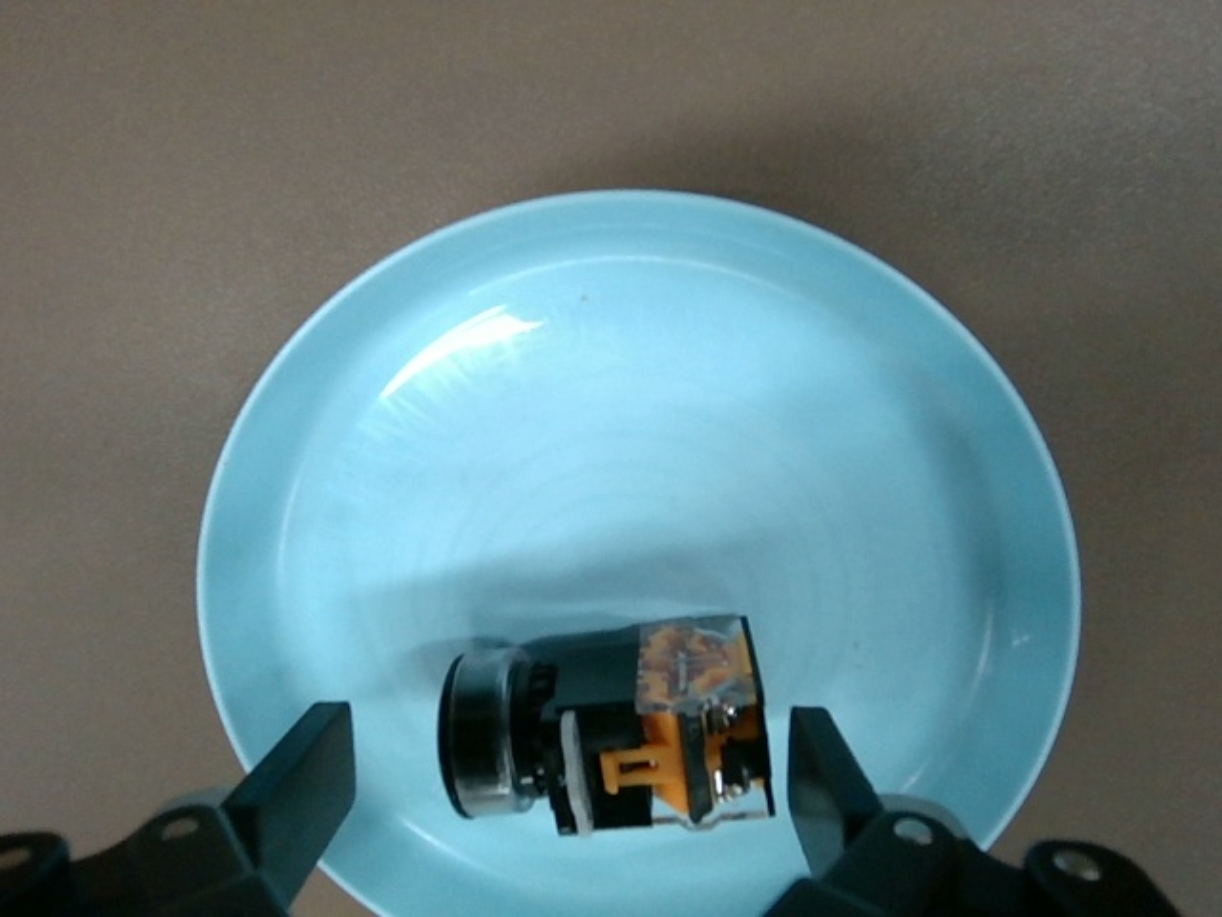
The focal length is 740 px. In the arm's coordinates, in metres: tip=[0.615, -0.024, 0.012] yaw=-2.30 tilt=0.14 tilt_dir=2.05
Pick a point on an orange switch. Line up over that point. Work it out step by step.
Orange switch: at (611, 744)
Spot straight below the gripper: (570, 746)
Error right in the image ≈ 0.011 m
Error up in the image ≈ 0.014 m
Image right, in the arm's axes = (cos(yaw), sin(yaw)) = (cos(-2.30), sin(-2.30)) = (-0.666, -0.746)
Image up, in the arm's axes = (-sin(yaw), cos(yaw)) = (0.746, -0.666)
Move = error right × image right + error up × image up = 0.011 × (-0.666, -0.746) + 0.014 × (0.746, -0.666) = (0.003, -0.018) m
New position = tip + move = (0.615, -0.024) + (0.003, -0.018) = (0.618, -0.042) m
Length of the move = √(0.003² + (-0.018)²) = 0.018 m
Lined up before the move (within 0.02 m)? 0.018 < 0.02, so yes
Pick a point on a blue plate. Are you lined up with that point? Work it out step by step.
Blue plate: at (631, 383)
Spot straight below the gripper: (570, 746)
Error right in the image ≈ 0.014 m
Error up in the image ≈ 0.080 m
Image right, in the arm's axes = (cos(yaw), sin(yaw)) = (cos(-2.30), sin(-2.30)) = (-0.666, -0.746)
Image up, in the arm's axes = (-sin(yaw), cos(yaw)) = (0.746, -0.666)
Move = error right × image right + error up × image up = 0.014 × (-0.666, -0.746) + 0.080 × (0.746, -0.666) = (0.050, -0.064) m
New position = tip + move = (0.615, -0.024) + (0.050, -0.064) = (0.665, -0.088) m
Length of the move = √(0.050² + (-0.064)²) = 0.081 m
Lined up (within 0.02 m)? 0.081 ≥ 0.02, so no
